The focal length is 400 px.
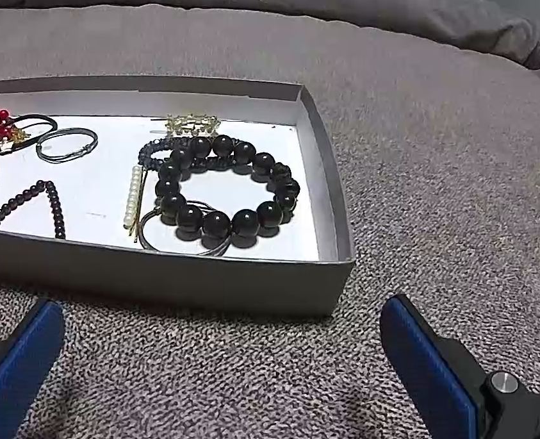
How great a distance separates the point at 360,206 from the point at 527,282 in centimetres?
11.0

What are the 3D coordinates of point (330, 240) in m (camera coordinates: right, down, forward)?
(0.027, 0.009, 0.171)

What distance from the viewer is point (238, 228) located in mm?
187

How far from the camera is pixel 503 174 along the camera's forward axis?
284 millimetres

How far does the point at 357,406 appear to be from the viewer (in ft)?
0.42

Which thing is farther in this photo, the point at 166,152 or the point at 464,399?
the point at 166,152

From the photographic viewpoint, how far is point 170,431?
0.11 m

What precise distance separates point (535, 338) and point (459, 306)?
4.5 cm

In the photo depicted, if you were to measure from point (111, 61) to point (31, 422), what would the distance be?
15.76 inches

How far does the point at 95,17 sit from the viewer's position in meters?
0.58

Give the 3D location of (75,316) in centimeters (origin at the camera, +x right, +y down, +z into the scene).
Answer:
(-7.7, 4.0, 14.1)

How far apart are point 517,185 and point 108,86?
13.07 inches

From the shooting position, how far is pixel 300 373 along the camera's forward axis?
13.6cm

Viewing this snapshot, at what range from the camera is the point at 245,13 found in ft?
2.14

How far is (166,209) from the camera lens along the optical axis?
0.639 feet

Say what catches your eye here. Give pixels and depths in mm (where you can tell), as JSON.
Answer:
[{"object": "shallow gray tray", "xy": [94, 262], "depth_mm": 136}, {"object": "black hair tie", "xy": [34, 127]}, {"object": "gray bedspread", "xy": [512, 223], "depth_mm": 227}, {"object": "dark blue beaded bracelet", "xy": [159, 152]}, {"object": "gray ring", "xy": [66, 143]}, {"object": "small dark bead bracelet", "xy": [32, 203]}]

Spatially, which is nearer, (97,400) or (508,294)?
(97,400)

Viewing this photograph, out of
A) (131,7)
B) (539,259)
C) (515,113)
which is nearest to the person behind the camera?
(539,259)
